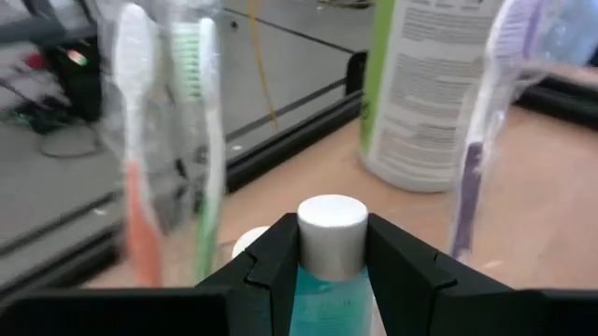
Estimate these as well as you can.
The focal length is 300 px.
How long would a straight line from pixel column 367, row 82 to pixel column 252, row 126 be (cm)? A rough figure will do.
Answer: Straight line: 161 centimetres.
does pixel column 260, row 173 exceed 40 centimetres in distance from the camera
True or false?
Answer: false
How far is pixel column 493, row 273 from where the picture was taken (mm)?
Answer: Pixel column 493, row 273 sits about 197 millimetres away.
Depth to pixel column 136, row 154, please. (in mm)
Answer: It's roughly 98 millimetres from the lens.
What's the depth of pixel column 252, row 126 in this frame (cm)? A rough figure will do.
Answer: I'd estimate 181 centimetres.
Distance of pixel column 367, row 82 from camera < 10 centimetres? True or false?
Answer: false
